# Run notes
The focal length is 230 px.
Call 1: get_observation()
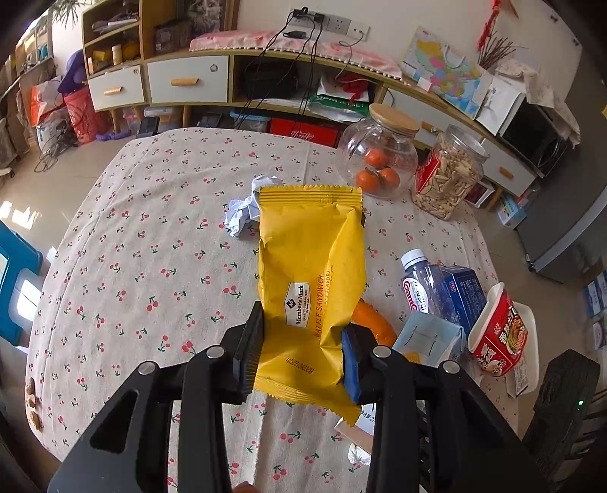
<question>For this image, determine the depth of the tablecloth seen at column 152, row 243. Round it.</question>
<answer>Roughly 10 in</answer>
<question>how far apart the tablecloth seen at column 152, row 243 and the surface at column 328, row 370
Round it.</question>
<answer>Roughly 10 in</answer>
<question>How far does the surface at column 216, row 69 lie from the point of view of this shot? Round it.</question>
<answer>Roughly 24 in</answer>
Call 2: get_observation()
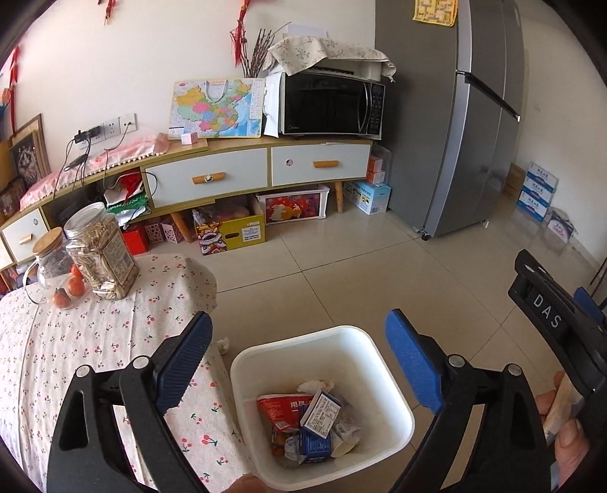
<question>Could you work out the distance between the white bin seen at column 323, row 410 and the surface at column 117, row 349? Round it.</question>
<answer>Roughly 14 in</answer>
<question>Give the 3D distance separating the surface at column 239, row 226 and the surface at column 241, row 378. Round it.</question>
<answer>Roughly 26 in</answer>
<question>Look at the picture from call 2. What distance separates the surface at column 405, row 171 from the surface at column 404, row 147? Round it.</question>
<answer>Roughly 5 in</answer>
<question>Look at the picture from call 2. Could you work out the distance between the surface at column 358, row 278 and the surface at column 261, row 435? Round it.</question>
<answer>Roughly 25 in</answer>
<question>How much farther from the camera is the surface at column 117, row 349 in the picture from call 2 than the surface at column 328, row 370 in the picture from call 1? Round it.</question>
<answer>6 in</answer>
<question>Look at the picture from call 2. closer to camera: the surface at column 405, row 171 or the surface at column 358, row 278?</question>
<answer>The surface at column 358, row 278</answer>
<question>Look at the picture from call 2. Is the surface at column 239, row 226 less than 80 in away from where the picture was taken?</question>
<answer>Yes</answer>
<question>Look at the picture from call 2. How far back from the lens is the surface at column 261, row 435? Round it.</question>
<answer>Roughly 13 in</answer>
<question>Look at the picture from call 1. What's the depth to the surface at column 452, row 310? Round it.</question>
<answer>Roughly 9 in</answer>
